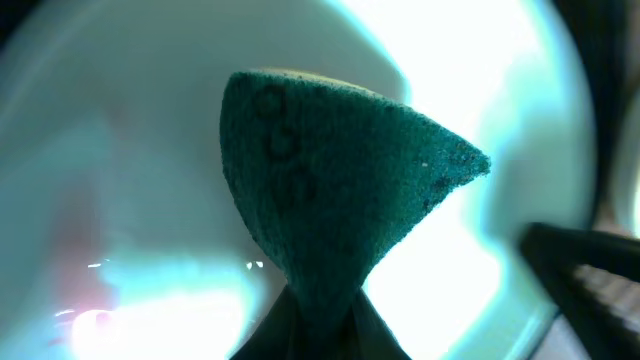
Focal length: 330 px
At what distance from the camera does the sponge at (330, 190) appear (cm)? Roughly is fine. Format: JSON
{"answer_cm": 7}
How much should the claw move across and up or down to aim at the sponge at (330, 190) (cm)? Roughly is fine. Format: JSON Positive means right and down.
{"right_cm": 0, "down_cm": -4}
